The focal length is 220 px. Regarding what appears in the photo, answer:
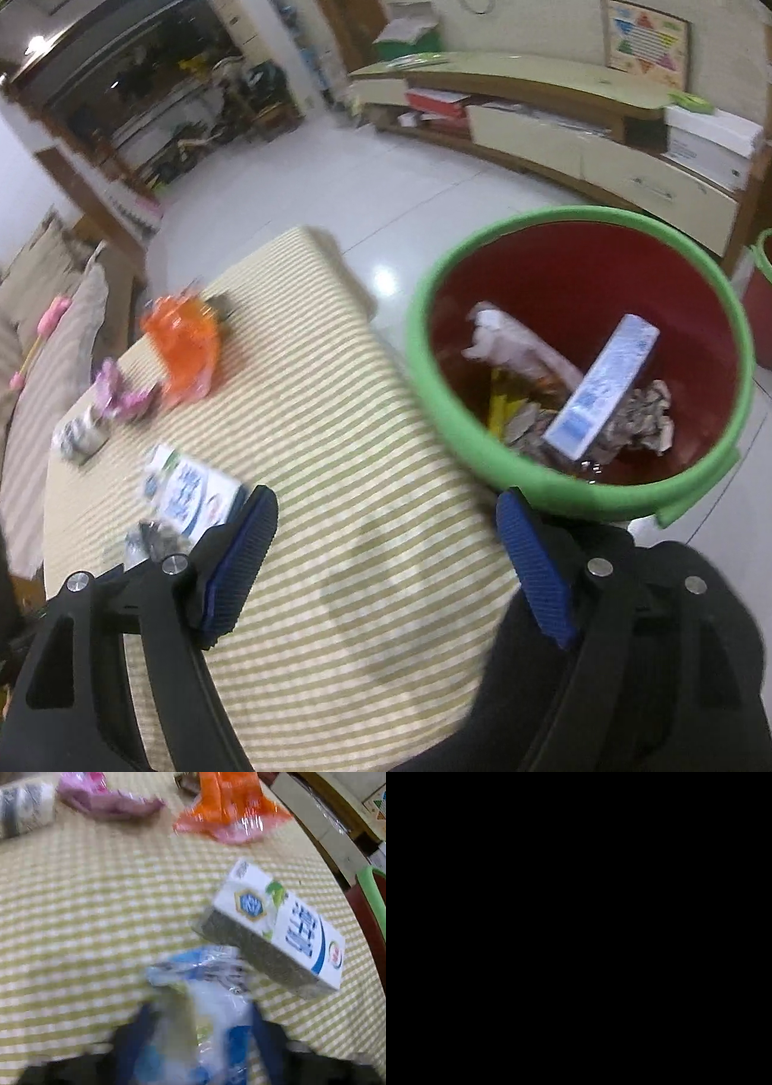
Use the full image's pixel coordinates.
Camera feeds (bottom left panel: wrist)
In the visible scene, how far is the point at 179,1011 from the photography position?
0.341 feet

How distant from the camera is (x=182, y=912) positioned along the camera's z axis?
157 millimetres

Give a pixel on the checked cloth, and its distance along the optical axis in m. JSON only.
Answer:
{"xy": [58, 911], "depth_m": 0.131}

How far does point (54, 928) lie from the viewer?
126 mm

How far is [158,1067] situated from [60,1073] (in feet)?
0.163

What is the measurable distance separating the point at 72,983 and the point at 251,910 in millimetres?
116

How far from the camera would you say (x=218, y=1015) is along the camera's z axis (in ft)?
0.328

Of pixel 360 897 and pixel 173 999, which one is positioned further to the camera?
pixel 360 897

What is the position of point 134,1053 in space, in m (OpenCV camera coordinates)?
(-0.024, 0.050, 0.076)

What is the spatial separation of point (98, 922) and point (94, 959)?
2.6 cm

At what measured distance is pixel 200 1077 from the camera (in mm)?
85

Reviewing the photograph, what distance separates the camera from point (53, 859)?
14.7 centimetres

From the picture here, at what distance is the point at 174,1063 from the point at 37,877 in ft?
0.526

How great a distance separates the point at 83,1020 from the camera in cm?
10.8

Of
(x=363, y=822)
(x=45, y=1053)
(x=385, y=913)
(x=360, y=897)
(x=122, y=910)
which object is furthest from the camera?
(x=363, y=822)

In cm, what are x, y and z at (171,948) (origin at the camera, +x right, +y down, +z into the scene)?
(-1.4, 1.3, 14.3)

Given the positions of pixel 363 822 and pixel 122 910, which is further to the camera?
pixel 363 822

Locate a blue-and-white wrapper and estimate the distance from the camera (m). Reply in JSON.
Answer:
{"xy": [202, 1029], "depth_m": 0.096}

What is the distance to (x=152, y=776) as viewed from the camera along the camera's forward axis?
0.764 feet
